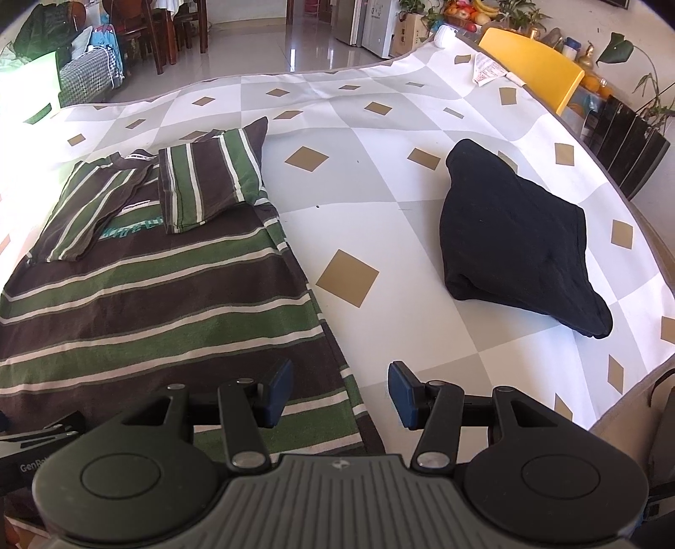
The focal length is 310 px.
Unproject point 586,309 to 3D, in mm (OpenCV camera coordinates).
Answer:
(288, 18, 284)

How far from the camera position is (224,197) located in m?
0.310

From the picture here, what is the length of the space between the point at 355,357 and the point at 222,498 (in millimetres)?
186

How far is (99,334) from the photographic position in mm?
207

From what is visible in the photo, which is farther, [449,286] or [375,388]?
[449,286]

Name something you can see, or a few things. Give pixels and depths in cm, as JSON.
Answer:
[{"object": "paper packet", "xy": [485, 69], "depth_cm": 54.0}, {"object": "tablecloth", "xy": [359, 203], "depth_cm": 33.1}, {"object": "folded black garment", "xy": [515, 240], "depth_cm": 29.3}]

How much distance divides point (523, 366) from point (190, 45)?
3381 mm

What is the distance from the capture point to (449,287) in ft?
0.880

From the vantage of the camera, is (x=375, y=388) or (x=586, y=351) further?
(x=586, y=351)

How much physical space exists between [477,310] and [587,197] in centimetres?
40.8

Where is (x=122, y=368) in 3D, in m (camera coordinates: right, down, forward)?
(-0.167, 0.057, 0.196)

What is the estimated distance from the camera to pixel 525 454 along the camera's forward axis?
5.3 cm

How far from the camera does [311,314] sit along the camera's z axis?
23.9 cm

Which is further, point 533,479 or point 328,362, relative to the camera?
point 328,362

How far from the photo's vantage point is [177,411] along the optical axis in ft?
0.237

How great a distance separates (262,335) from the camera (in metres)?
0.224

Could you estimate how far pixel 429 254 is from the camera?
29.7 centimetres

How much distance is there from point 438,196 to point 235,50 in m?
2.742
